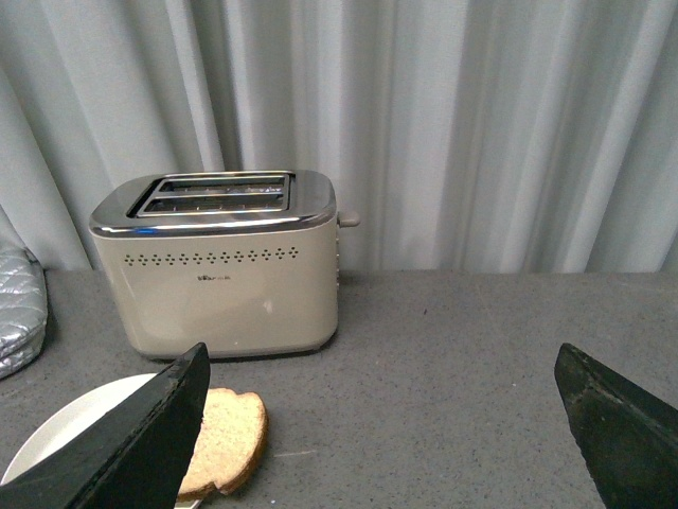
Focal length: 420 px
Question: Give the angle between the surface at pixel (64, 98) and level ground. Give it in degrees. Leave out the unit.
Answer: 86

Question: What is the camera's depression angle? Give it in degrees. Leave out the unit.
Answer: 29

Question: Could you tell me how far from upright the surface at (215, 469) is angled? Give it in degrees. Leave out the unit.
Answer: 81

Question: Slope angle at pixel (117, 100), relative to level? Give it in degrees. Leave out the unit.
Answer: 87

